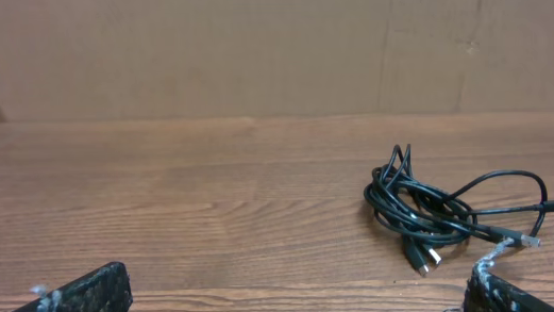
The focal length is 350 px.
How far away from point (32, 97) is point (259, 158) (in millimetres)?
431

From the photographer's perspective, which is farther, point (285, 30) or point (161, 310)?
point (285, 30)

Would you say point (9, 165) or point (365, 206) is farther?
point (9, 165)

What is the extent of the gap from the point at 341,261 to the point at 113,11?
1.661ft

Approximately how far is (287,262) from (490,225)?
219mm

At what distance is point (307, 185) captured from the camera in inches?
16.85

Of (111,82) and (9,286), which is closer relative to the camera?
(9,286)

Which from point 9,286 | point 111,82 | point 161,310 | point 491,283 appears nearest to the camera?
point 491,283

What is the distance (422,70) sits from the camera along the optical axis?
1.894 feet

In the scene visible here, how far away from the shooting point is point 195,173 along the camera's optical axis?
46.7 centimetres

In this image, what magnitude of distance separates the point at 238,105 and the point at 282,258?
351mm

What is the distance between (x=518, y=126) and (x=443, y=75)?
14.9 centimetres

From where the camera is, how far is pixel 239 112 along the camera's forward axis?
62.3 cm

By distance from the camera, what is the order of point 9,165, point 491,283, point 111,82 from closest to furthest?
1. point 491,283
2. point 9,165
3. point 111,82

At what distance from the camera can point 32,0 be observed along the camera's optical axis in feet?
1.81

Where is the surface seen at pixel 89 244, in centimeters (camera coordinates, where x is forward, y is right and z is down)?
(35.9, -18.8, 8.9)

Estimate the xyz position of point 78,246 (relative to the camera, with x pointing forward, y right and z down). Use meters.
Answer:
(0.357, -0.198, 0.091)

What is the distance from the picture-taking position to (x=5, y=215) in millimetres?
408

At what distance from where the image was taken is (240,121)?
1.994 feet

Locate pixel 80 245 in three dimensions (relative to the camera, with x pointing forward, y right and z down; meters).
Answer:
(0.359, -0.197, 0.090)

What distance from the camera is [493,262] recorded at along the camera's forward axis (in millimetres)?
303

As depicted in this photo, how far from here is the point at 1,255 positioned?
0.35 meters

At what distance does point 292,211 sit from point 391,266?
0.404 ft
